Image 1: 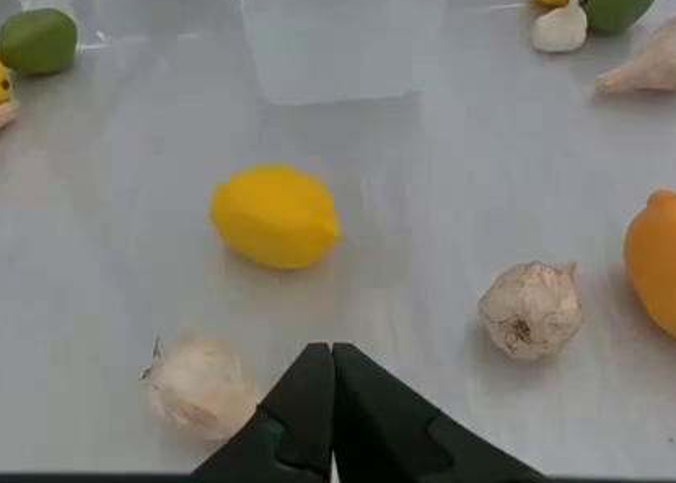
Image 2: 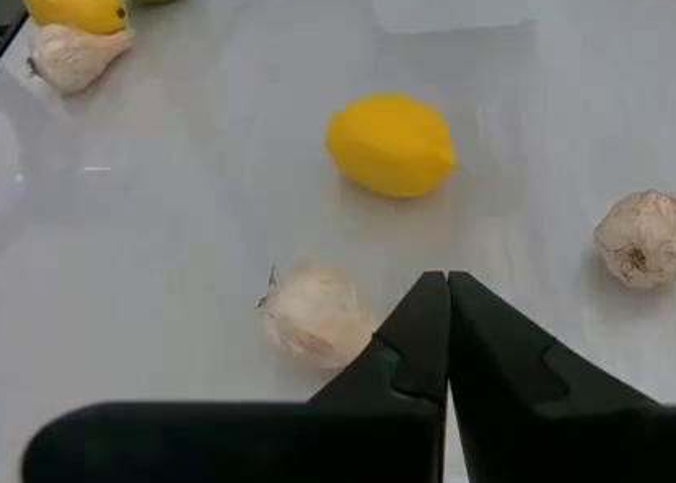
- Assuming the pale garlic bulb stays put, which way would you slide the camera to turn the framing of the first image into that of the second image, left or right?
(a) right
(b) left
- b
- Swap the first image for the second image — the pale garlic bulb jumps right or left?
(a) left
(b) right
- b
